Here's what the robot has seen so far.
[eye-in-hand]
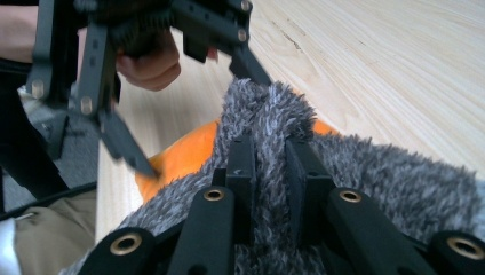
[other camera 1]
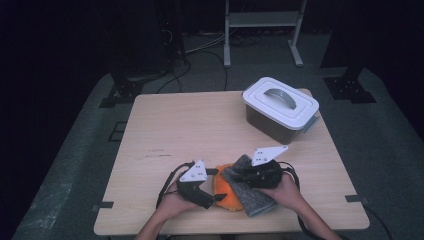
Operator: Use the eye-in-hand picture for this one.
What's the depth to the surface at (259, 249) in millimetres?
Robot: 79 mm.
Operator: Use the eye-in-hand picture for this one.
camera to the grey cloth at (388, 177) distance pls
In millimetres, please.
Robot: 85 mm.
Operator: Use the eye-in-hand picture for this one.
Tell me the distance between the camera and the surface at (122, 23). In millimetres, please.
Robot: 141 mm.
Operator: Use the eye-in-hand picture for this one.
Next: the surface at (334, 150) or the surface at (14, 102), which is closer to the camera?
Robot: The surface at (334, 150).
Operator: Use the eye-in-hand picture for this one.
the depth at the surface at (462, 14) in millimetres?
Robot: 359 mm.
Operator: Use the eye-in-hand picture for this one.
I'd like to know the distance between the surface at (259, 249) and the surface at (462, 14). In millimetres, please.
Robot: 472 mm.
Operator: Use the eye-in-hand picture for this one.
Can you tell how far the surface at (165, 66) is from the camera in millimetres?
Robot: 174 mm.
